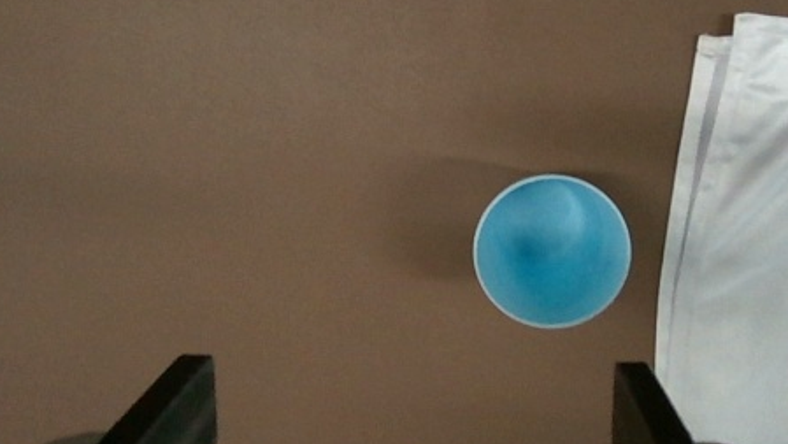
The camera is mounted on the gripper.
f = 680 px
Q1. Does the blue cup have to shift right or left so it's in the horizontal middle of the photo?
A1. left

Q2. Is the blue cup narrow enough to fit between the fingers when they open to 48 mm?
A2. no

